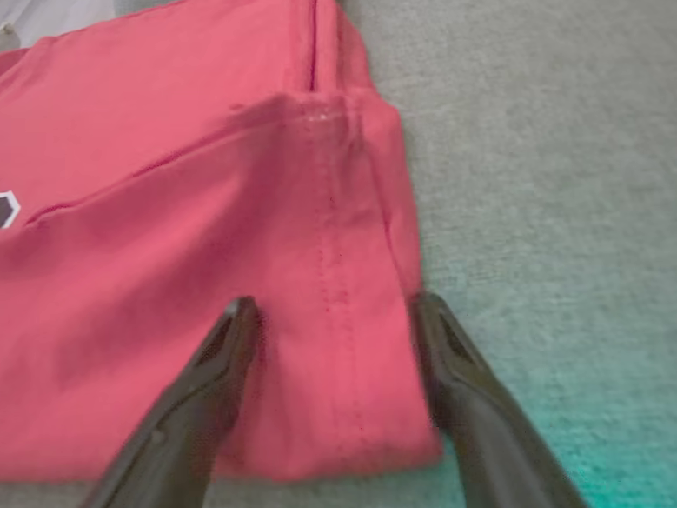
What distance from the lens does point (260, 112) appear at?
102 mm

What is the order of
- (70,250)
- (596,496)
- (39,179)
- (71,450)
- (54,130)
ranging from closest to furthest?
(596,496) < (71,450) < (70,250) < (39,179) < (54,130)

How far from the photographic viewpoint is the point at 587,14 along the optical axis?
0.461 ft

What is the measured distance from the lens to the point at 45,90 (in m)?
0.211

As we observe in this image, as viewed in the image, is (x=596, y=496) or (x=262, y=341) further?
(x=262, y=341)

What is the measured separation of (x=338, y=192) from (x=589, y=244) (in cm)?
5.8

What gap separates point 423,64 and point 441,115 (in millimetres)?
27

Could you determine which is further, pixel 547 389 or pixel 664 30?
pixel 664 30

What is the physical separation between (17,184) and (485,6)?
0.614 feet

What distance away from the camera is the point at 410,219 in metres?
0.107

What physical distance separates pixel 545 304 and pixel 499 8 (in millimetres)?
117

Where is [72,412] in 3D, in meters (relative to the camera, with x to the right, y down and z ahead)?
(-0.064, 0.038, 0.099)

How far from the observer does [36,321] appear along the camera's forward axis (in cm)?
11.4

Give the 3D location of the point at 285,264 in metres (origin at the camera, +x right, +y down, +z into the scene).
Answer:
(-0.013, 0.003, 0.104)

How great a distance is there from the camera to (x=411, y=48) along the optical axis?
0.152 meters

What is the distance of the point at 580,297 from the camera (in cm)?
9.1

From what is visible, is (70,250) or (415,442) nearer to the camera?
(415,442)

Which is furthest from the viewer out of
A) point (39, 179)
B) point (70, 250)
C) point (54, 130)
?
point (54, 130)

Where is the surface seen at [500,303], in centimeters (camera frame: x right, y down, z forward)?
(3.5, 1.1, 9.4)

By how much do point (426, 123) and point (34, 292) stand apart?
12.5cm

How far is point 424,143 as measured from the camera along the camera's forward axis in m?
0.124

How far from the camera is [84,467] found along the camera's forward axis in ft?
0.303

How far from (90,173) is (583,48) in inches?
6.57
